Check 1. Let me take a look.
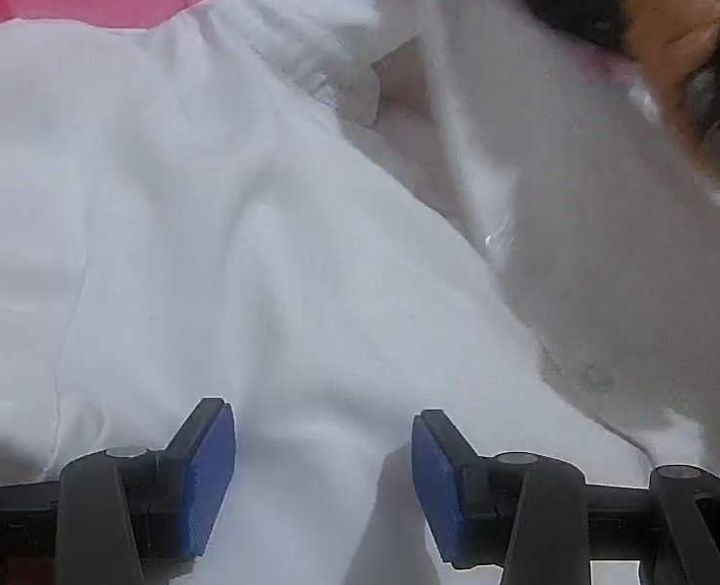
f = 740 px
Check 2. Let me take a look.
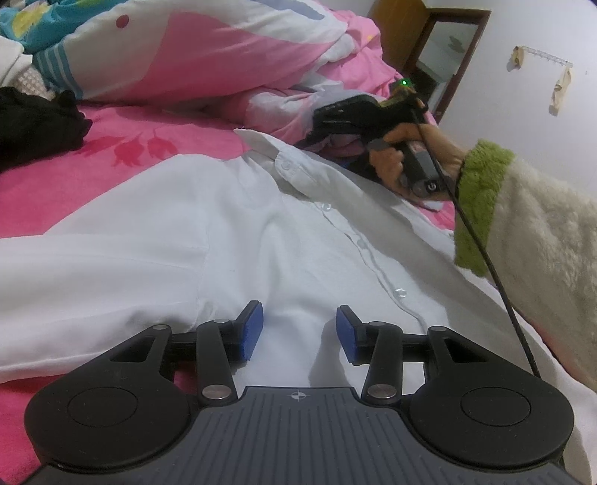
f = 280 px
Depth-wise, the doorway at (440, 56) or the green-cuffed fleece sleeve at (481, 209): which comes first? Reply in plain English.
Looking at the doorway at (440, 56) and the green-cuffed fleece sleeve at (481, 209), what sits nearer the lens is the green-cuffed fleece sleeve.
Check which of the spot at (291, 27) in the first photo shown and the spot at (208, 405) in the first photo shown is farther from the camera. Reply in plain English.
Of the spot at (291, 27) in the first photo shown and the spot at (208, 405) in the first photo shown, the one farther from the camera is the spot at (291, 27) in the first photo shown.
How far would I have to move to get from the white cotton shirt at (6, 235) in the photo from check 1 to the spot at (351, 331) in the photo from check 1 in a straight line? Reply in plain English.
The Euclidean distance from the white cotton shirt at (6, 235) in the photo from check 1 to the spot at (351, 331) in the photo from check 1 measures 3.3 in.
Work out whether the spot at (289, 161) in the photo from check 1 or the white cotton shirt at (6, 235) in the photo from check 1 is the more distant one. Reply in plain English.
Of the pair the spot at (289, 161) in the photo from check 1 and the white cotton shirt at (6, 235) in the photo from check 1, the one farther out is the spot at (289, 161) in the photo from check 1.
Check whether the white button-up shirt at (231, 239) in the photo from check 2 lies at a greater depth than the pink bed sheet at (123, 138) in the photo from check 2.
No
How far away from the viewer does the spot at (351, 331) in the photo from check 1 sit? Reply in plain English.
The camera is separated from the spot at (351, 331) in the photo from check 1 by 7.1 in.
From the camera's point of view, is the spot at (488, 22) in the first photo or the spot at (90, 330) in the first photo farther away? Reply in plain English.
Of the spot at (90, 330) in the first photo and the spot at (488, 22) in the first photo, the one with the larger depth is the spot at (488, 22) in the first photo.
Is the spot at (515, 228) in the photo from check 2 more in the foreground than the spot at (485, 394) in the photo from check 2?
No
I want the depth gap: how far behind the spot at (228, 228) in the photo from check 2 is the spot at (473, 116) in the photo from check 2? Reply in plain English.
The spot at (473, 116) in the photo from check 2 is more remote from the camera than the spot at (228, 228) in the photo from check 2 by 50.1 in.
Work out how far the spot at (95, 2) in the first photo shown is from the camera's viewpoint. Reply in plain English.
Relative to the camera, the spot at (95, 2) in the first photo shown sits at a depth of 12.6 in.
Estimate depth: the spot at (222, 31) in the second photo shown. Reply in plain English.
Measured from the camera, the spot at (222, 31) in the second photo shown is 11.5 in away.
